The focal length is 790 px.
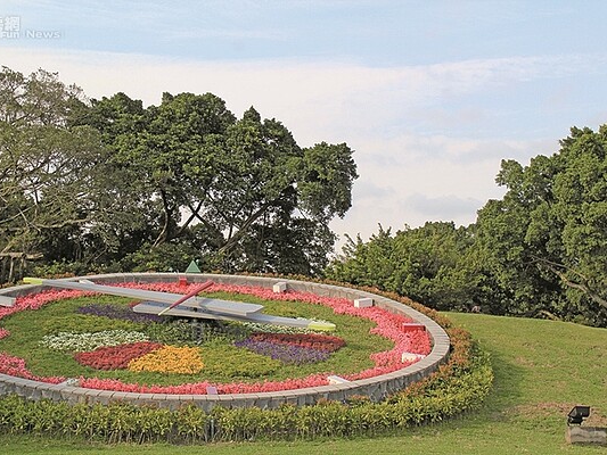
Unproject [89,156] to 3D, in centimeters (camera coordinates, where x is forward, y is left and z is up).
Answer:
(1789, 488, 162)

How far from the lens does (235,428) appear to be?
7.63 m

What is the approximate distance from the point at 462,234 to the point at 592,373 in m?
17.7

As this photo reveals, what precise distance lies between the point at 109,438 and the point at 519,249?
14.4 metres

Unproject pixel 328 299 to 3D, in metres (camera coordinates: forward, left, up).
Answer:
(13.66, -0.43, -1.25)

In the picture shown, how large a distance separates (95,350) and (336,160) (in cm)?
1065

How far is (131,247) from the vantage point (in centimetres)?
2128

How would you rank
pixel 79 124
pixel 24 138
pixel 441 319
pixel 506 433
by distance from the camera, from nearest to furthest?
pixel 506 433, pixel 441 319, pixel 24 138, pixel 79 124

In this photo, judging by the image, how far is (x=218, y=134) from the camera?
20.4m

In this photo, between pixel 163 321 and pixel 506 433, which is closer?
pixel 506 433

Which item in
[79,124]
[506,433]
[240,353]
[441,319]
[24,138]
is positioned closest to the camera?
[506,433]

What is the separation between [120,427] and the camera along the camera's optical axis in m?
7.43

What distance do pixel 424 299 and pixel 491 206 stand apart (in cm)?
381

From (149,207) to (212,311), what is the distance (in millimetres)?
10069

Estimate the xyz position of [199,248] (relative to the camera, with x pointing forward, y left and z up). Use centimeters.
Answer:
(2218, 292, -59)

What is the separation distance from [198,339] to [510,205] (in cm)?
1160

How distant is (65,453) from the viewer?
270 inches

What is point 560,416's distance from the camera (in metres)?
9.43

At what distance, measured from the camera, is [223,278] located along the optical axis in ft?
47.5

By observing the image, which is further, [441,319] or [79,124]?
[79,124]

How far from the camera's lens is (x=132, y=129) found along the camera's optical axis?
65.6 feet

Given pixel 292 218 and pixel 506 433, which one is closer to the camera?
pixel 506 433

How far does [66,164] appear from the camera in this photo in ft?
57.4
